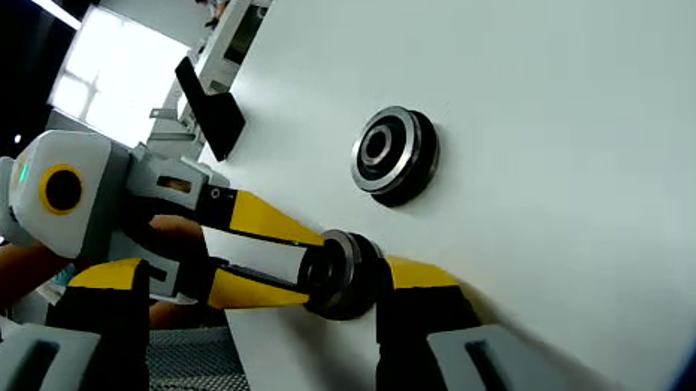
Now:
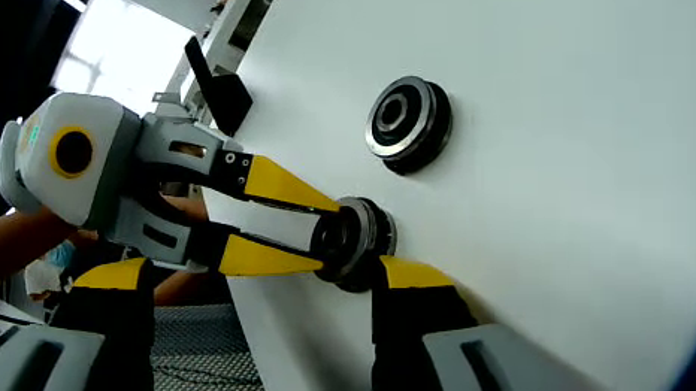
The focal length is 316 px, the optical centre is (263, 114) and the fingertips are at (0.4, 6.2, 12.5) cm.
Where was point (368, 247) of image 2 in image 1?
[354, 278]
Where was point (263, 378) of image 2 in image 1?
out of view
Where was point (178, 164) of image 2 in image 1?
[166, 199]
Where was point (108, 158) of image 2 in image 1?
[98, 194]
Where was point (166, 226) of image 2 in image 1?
[156, 259]
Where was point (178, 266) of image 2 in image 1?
[168, 298]
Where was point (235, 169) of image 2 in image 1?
[220, 204]
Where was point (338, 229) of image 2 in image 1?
[323, 263]
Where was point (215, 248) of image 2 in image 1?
[204, 282]
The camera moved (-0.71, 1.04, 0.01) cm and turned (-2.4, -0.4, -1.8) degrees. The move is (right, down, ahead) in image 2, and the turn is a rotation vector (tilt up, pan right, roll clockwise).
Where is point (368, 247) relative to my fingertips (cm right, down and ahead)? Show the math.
Same point in image 1: (354, 278)
Lens distortion: large, but it has little effect on this depth
Corrected for the turn = (354, 278) rotated by (2.4, 0.4, 1.8) degrees = (350, 265)
Shift in x = 350 - 368 = -18 px
Pixels from centre = 350 - 263 = 87 px
Depth = (focal length * move right - pixels from centre * move ahead) / shift = (316 * (-0.71) - 87 * 0.01) / (-18) = (-224.36 - 0.87) / (-18) = -225.23 / (-18) = 12.5 cm
Right of the camera ~ 4.6 cm
Down from the camera ~ 5.8 cm
From the fingertips = (right, down, depth) - fingertips = (4.6, 5.8, 12.5) - (0.4, 6.2, 12.5) = (4.2, -0.4, 0.0) cm
Would closing now pinch that exact spot? maybe
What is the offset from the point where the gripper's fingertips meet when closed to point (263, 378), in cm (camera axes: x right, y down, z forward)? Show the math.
Same point in image 1: out of view, so can't triangulate
Estimated depth ~ 14.1 cm
Right of the camera ~ 0.0 cm
Down from the camera ~ 15.9 cm
From the fingertips = (right, down, depth) - fingertips = (0.0, 15.9, 14.1) - (0.4, 6.2, 12.5) = (-0.4, 9.7, 1.6) cm
Would closing now pinch that exact spot? no
